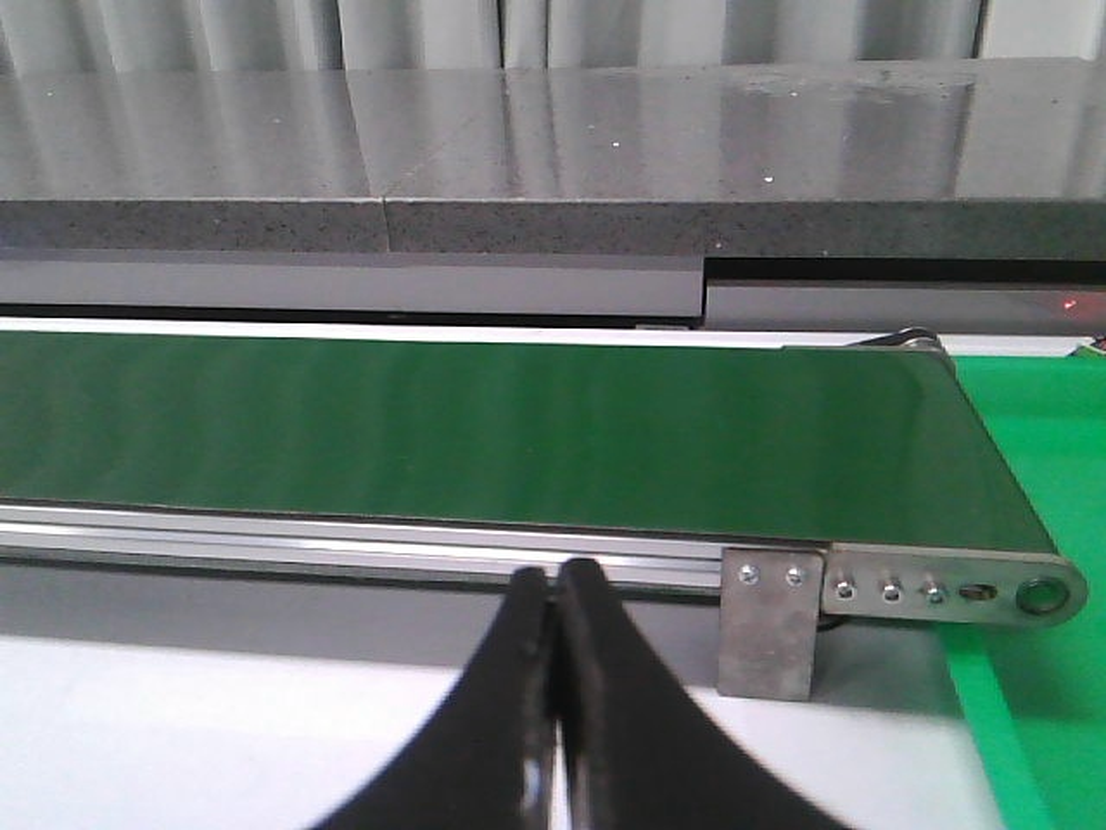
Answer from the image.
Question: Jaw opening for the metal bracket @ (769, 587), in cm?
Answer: 3.2 cm.

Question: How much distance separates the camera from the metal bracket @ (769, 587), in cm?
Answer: 29.1 cm.

